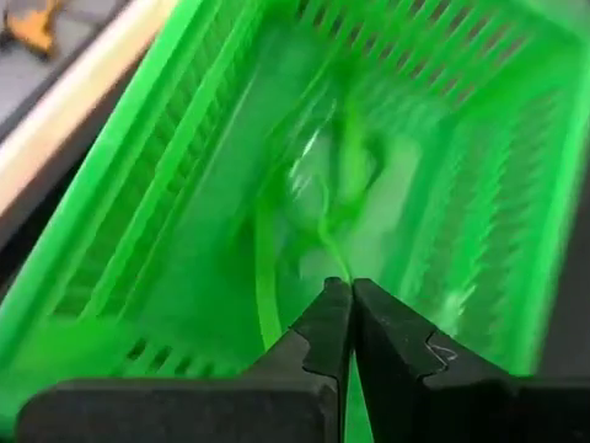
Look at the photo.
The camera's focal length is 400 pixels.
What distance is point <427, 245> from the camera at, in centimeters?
15.9 cm

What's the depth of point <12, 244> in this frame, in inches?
4.7 in

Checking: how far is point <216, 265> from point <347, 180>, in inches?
2.4 in

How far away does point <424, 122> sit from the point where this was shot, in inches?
6.8 in

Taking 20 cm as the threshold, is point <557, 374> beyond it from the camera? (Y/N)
N

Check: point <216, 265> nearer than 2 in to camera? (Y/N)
N

